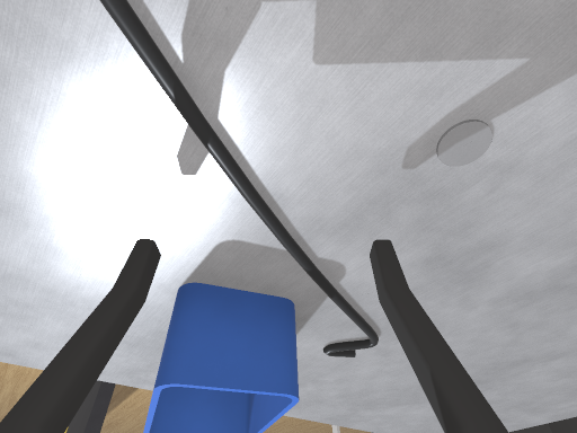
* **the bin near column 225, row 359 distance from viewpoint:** 18.1 cm
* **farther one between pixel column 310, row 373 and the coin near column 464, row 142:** Pixel column 310, row 373
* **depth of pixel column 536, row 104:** 12.9 cm
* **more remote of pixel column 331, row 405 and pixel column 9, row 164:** Pixel column 331, row 405
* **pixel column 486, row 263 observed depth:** 20.1 cm
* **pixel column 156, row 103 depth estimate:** 12.5 cm
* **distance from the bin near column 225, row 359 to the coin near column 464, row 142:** 15.9 cm
